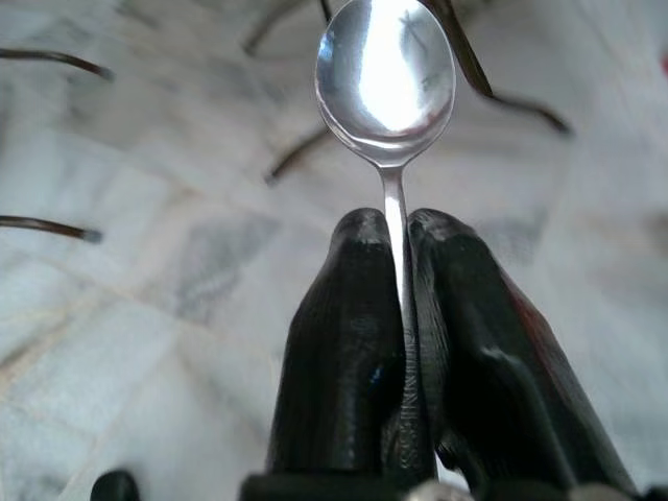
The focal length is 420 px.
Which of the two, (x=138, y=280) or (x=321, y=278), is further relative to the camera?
(x=138, y=280)

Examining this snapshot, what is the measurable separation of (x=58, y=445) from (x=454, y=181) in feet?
2.754

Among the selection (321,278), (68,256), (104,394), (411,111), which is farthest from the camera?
(68,256)

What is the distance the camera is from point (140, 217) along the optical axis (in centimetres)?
86.5

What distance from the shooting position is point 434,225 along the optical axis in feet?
0.263

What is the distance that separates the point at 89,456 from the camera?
0.683 m

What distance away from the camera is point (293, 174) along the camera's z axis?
87.3 cm

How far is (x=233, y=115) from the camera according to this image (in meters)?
0.953

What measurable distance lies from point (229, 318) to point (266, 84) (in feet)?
1.821

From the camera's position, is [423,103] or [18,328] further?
[18,328]

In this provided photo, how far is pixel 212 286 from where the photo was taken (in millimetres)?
791

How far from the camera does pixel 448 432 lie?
62mm

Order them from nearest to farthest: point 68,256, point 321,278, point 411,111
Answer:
point 321,278 → point 411,111 → point 68,256

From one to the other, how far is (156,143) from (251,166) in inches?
9.19

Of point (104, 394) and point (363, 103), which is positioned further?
point (104, 394)

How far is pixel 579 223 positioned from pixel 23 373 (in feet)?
3.484

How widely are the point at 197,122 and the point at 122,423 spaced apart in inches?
24.58

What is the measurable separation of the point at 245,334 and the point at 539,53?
87.2cm

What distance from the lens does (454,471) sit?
63 millimetres

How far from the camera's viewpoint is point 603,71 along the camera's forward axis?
0.914 m

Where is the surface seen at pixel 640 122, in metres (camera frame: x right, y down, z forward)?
(0.620, -0.251, 0.861)

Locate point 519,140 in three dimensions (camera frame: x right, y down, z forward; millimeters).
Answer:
(378, -216, 868)

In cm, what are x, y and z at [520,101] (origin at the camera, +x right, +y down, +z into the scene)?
(38.1, -29.6, 86.9)
